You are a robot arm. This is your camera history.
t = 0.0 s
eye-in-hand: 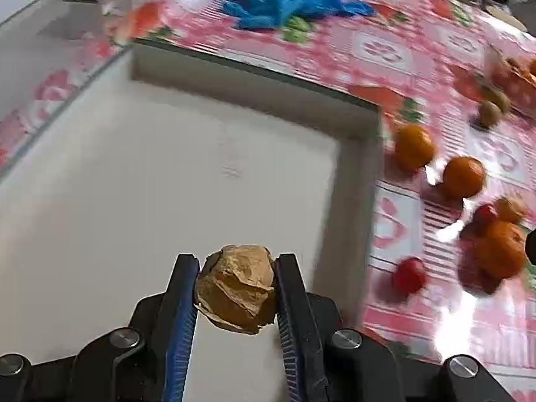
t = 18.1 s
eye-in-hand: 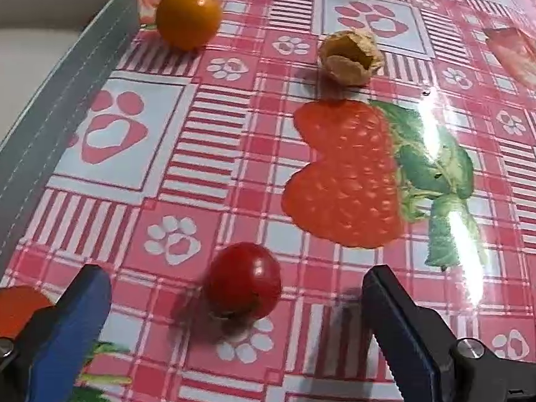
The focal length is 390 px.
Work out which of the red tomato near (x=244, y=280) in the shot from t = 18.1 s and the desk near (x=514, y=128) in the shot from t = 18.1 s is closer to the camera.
The red tomato.
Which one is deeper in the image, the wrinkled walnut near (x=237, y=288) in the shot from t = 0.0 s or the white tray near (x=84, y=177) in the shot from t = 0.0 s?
The white tray sits farther back.
